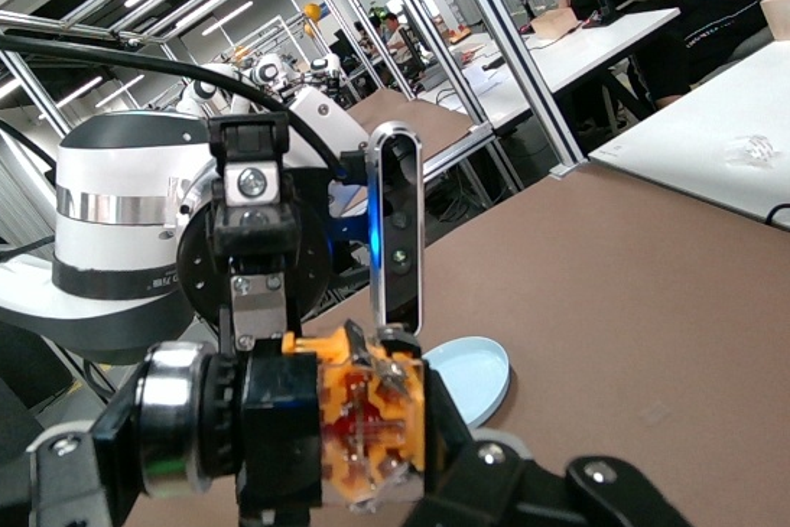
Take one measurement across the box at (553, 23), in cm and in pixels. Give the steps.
Real size ≈ 18.4 cm
Opposite edges: (536, 32), (574, 14)
Size in pixels = √((574 - 536)² + (32 - 14)²) = 42 px
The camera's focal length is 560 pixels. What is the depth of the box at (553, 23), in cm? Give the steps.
Depth = focal length × real size / size in pixels = 560 × 18.4 / 42 = 245.3 cm
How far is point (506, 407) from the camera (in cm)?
71.4
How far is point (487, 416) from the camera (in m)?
0.71
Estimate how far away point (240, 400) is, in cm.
12.7
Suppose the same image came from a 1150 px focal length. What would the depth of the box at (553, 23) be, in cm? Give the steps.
Depth = focal length × real size / size in pixels = 1150 × 18.4 / 42 = 503.8 cm
